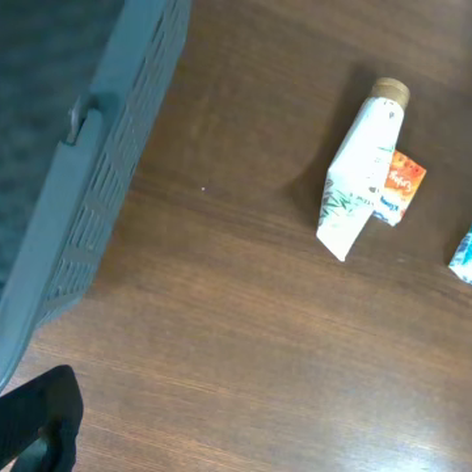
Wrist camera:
Query: How far does the grey basket at (1, 171) sit from the gripper fingertips? (in mm)
Result: 446 millimeters.
